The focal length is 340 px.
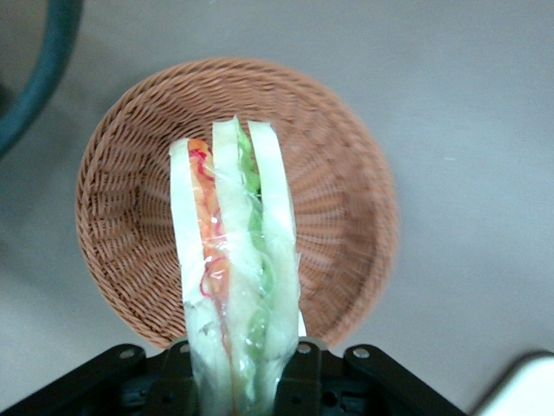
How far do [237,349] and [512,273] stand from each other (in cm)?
34.5

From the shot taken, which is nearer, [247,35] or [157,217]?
[247,35]

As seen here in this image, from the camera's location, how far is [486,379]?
373mm

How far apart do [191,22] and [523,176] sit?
34.6 centimetres

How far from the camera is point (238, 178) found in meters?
0.130

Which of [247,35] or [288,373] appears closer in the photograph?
[288,373]

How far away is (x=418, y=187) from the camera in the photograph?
0.330 m

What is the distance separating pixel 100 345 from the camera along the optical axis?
41.1 cm

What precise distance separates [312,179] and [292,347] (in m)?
0.226

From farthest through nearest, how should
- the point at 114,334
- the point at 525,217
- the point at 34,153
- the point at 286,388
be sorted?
the point at 114,334
the point at 34,153
the point at 525,217
the point at 286,388

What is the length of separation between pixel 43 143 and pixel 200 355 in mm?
355

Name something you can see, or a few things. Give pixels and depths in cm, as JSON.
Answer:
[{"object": "sandwich", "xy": [232, 260], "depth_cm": 11.8}]

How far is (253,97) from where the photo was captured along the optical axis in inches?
11.67

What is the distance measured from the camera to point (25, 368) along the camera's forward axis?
0.430 metres

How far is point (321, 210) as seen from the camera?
0.327 metres

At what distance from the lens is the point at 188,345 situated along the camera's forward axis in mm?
116

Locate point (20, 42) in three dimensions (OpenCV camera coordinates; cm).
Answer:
(-25.6, -16.7, 33.1)

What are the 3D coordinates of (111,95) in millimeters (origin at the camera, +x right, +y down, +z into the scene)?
(-169, -117, 336)
